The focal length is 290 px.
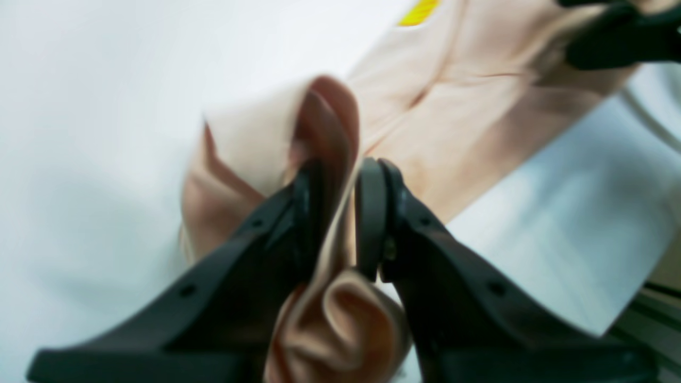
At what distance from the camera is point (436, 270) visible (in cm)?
7.3

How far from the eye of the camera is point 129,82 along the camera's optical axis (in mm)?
229

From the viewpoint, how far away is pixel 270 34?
0.210 metres

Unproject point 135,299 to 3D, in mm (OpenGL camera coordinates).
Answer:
(-175, -87, -239)

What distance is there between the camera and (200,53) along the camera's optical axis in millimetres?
219

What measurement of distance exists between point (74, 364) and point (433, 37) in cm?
23.0

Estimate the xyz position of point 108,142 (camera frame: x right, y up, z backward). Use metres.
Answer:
(-0.194, 0.043, -0.234)

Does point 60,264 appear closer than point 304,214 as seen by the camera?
No

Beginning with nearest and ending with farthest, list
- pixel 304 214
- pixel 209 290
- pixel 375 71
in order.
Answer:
pixel 209 290, pixel 304 214, pixel 375 71

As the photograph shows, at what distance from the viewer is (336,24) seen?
0.201 m

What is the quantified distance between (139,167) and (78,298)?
13.0 centimetres

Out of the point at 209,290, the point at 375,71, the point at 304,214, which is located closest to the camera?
the point at 209,290

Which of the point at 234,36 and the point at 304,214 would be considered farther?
the point at 234,36

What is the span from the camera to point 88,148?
0.237m

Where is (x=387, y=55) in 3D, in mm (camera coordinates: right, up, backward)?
(29, 97, -201)

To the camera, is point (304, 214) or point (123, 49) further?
point (123, 49)

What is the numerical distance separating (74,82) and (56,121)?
3.8 centimetres

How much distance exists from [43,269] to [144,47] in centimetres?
21.3

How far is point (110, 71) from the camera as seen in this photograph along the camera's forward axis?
230 mm

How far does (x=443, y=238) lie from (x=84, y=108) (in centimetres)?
30.0

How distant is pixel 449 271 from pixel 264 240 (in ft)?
0.159

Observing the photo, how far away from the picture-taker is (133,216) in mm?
235

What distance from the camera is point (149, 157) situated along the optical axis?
9.05 inches
